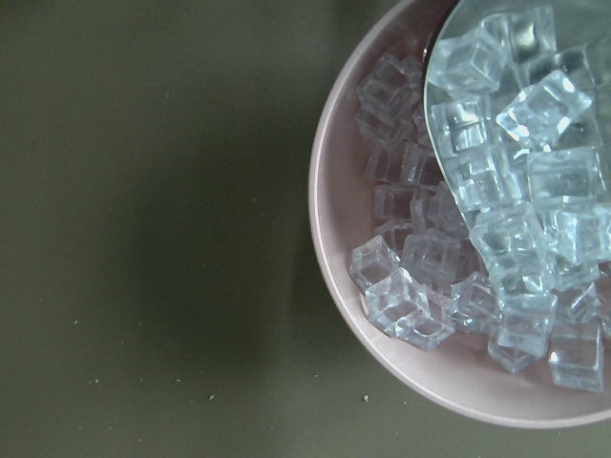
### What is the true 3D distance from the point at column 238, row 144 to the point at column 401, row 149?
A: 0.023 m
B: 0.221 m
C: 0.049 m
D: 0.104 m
D

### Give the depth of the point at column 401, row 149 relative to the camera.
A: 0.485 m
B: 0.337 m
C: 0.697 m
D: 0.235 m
D

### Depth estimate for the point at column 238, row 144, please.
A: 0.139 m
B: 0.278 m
B

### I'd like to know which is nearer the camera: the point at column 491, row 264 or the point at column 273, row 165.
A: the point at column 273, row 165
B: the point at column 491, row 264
B

